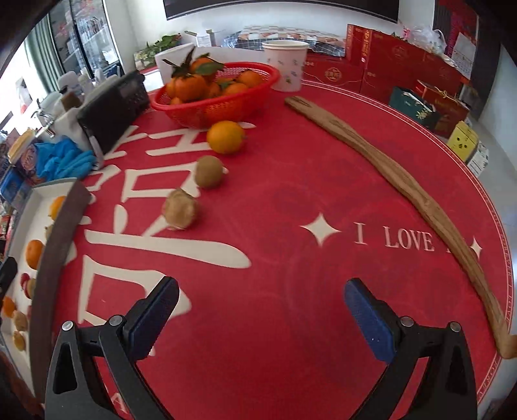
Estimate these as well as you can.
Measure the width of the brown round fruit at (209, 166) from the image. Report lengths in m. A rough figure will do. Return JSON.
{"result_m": 0.02}
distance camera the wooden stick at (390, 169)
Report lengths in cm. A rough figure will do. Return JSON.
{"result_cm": 16}
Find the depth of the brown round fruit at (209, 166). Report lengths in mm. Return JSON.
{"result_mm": 154}
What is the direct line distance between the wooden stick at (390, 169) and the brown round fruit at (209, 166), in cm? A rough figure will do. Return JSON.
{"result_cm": 17}
